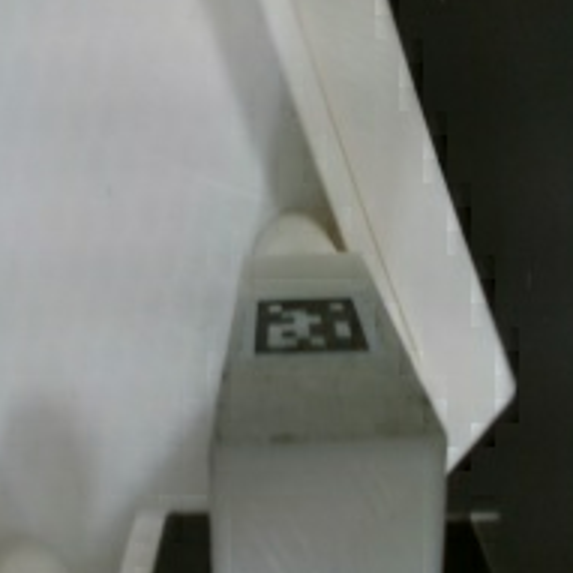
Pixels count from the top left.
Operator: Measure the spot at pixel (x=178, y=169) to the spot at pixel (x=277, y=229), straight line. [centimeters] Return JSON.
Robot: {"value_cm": 3.4}
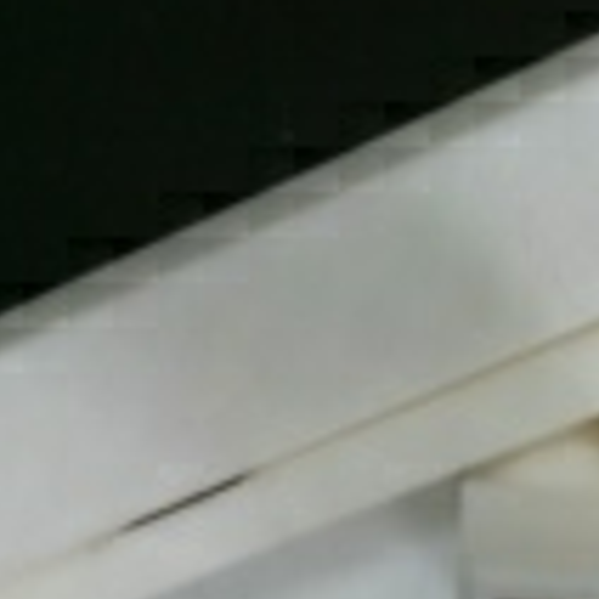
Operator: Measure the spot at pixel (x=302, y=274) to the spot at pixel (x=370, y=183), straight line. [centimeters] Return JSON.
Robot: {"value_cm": 1.3}
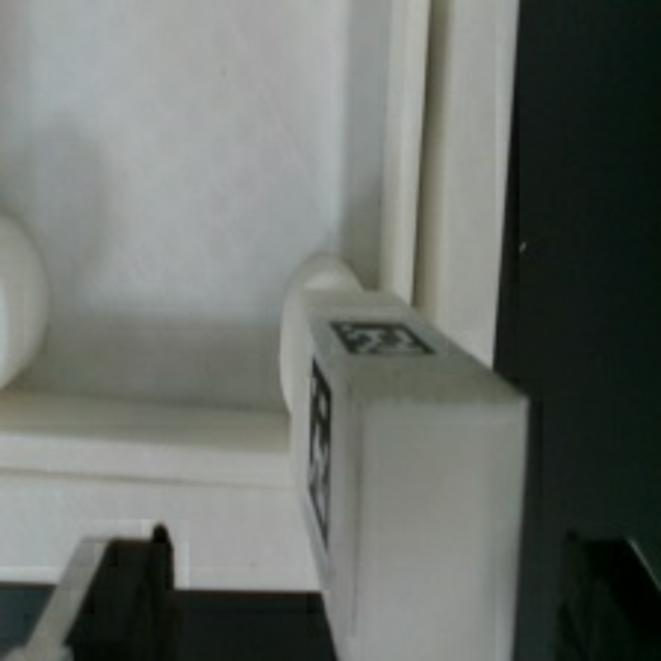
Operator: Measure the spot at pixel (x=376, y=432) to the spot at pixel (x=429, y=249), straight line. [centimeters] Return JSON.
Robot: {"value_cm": 8.4}
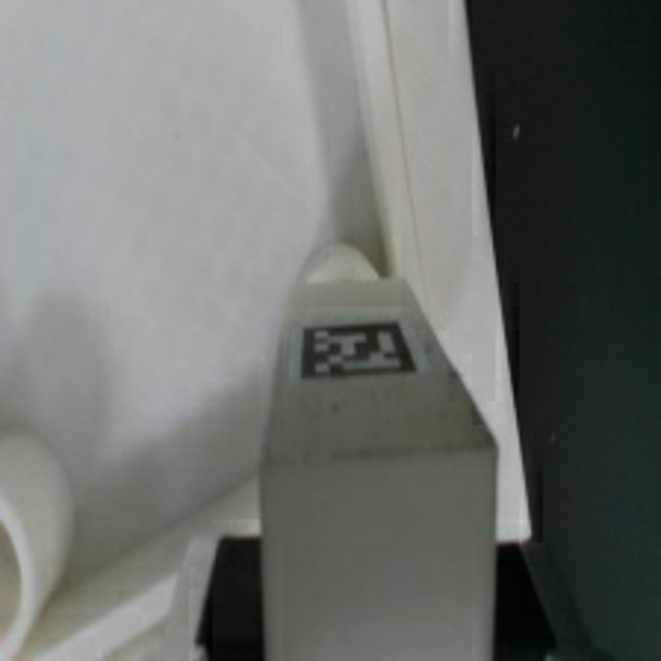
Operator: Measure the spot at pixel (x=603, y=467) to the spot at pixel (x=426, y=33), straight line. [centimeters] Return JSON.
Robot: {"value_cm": 11.5}
